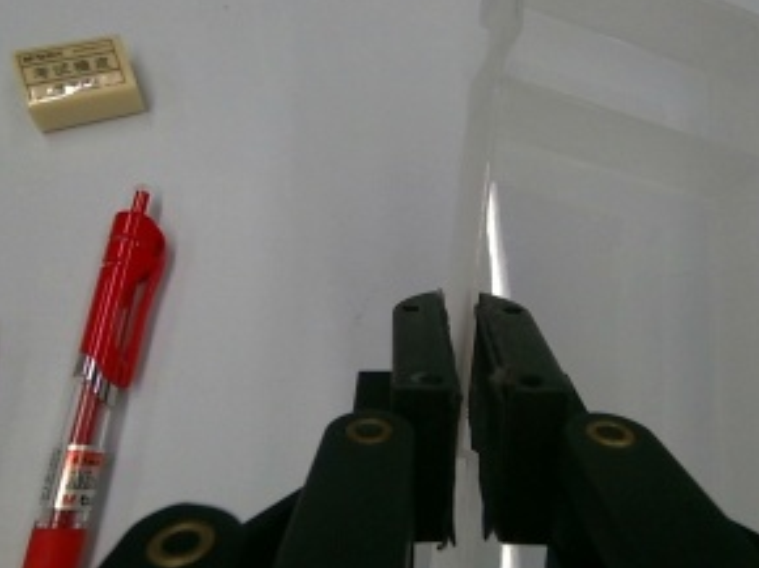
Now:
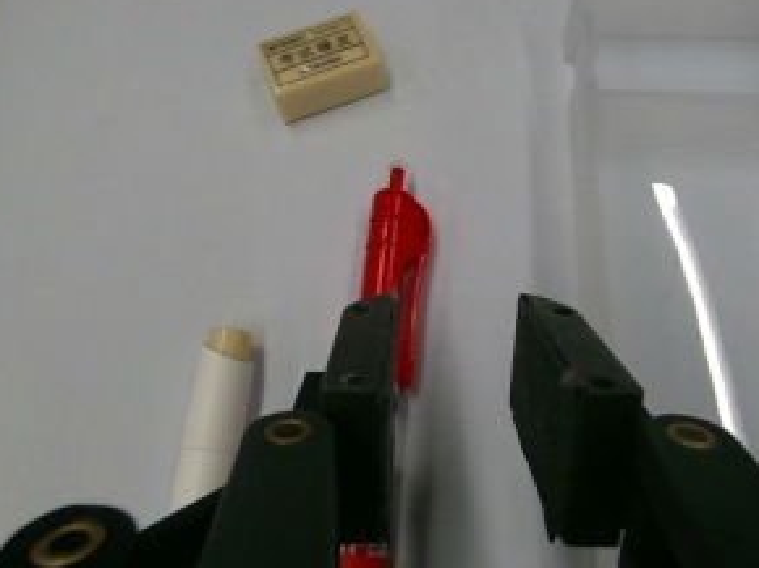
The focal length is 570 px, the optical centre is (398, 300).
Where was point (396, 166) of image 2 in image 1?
[141, 189]
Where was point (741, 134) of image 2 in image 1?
[443, 188]
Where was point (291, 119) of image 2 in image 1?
[47, 129]
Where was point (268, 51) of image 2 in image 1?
[23, 61]
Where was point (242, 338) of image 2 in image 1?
out of view
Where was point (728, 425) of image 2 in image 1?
hidden
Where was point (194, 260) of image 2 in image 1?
out of view
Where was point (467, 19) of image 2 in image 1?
[233, 54]
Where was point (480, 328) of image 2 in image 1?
[202, 337]
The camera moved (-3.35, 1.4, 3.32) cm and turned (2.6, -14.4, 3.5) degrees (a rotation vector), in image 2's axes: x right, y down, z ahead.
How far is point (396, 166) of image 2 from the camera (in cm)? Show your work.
In image 1: (141, 189)
Lens distortion: small
Without the rotation = (141, 189) rotated by (-2.6, 14.4, -3.5) degrees = (295, 233)
Disparity in x = 295 − 396 = -101 px
Pixels from centre = 295 − 398 = -103 px
Depth = (focal length × move right − pixels from centre × move ahead) / disparity = (570 × (-3.35) − (-103) × 3.32) / (-101) = (-1909.5 − (-341.96)) / (-101) = -1567.54 / (-101) = 15.5 cm
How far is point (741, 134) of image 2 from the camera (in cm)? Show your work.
In image 1: (443, 188)
Lens distortion: small
Without the rotation = (443, 188) rotated by (-2.6, 14.4, -3.5) degrees = (586, 203)
Disparity in x = 586 − 741 = -155 px
Pixels from centre = 586 − 398 = 188 px
Depth = (focal length × move right − pixels from centre × move ahead) / disparity = (570 × (-3.35) − 188 × 3.32) / (-155) = (-1909.5 − 624.16) / (-155) = -2533.66 / (-155) = 16.3 cm
